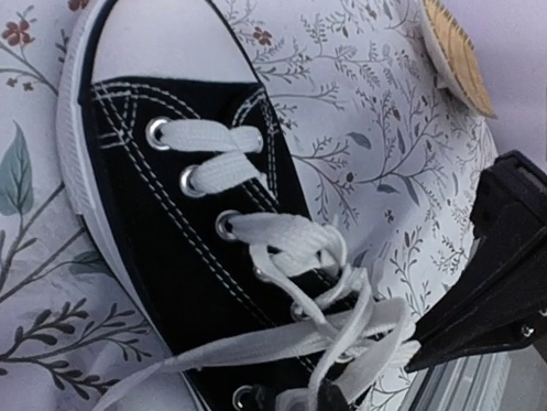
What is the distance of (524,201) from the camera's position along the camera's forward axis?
0.442 feet

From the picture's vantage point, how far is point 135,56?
10.3cm

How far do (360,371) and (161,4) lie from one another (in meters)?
0.135

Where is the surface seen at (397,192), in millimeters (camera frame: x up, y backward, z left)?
(10, -262, -90)

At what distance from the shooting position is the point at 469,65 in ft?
1.537

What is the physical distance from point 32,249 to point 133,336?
0.045 m

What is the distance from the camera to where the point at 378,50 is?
0.308 metres

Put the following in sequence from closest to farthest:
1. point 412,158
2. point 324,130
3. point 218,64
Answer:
1. point 218,64
2. point 324,130
3. point 412,158

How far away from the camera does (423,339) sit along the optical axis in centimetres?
12.9

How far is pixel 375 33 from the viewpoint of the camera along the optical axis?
316 millimetres

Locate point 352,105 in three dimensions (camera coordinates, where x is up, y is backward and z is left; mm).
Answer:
(70, -251, -55)

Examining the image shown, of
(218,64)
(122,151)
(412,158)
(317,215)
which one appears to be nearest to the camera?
(122,151)

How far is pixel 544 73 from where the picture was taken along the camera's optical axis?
1.548 ft

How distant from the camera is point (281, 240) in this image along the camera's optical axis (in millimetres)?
105

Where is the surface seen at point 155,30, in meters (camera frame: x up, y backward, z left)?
(0.056, -0.109, 0.039)

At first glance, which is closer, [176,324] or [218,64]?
[176,324]

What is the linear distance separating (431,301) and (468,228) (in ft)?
0.420

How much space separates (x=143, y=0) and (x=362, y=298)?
0.118 metres

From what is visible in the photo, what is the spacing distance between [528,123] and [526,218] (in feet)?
1.763

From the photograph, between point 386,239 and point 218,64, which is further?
point 386,239

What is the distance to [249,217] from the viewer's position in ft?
0.351

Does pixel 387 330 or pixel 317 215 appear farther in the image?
pixel 317 215
